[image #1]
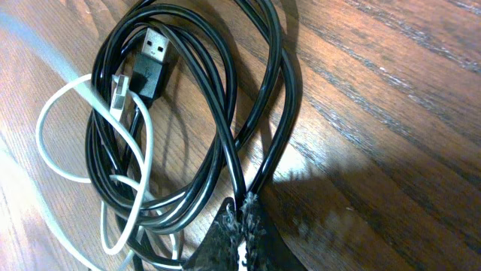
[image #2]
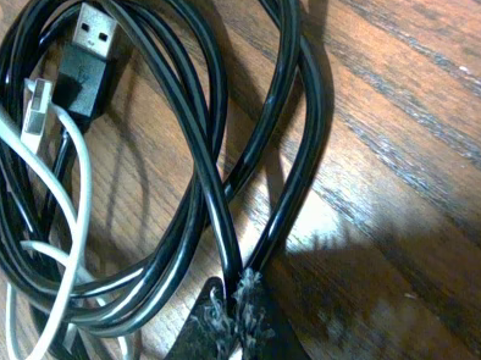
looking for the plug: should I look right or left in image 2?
Left
